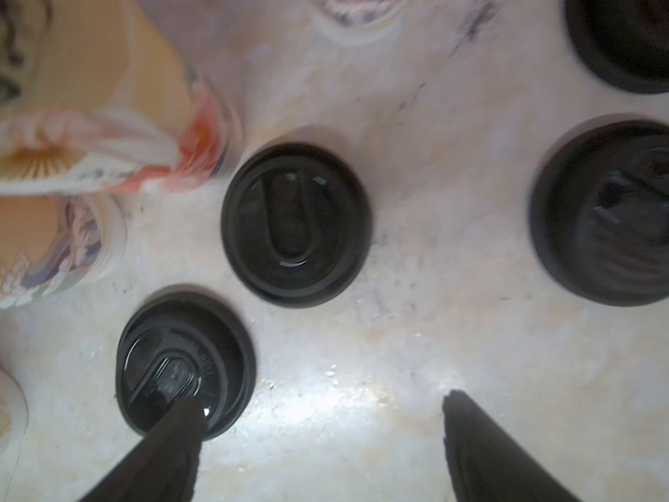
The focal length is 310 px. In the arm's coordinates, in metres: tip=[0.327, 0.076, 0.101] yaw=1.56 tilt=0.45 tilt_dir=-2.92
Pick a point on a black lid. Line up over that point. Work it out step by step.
Black lid: pixel (186, 366)
Spot straight below the gripper: (339, 330)
Gap right in the image ≈ -0.090 m
Gap up in the image ≈ -0.019 m
Image right, in the arm's axes = (cos(yaw), sin(yaw)) = (cos(1.56), sin(1.56)) = (0.011, 1.000)
Image up, in the arm's axes = (-sin(yaw), cos(yaw)) = (-1.000, 0.011)
Move = gap right × image right + gap up × image up = -0.090 × (0.011, 1.000) + (-0.019) × (-1.000, 0.011) = (0.018, -0.090) m
Goal = tip + move = (0.327, 0.076) + (0.018, -0.090) = (0.345, -0.014) m
Distance to move = √(0.018² + (-0.090)²) = 0.092 m
Lined up before moving (within 0.02 m)? 0.092 ≥ 0.02, so no
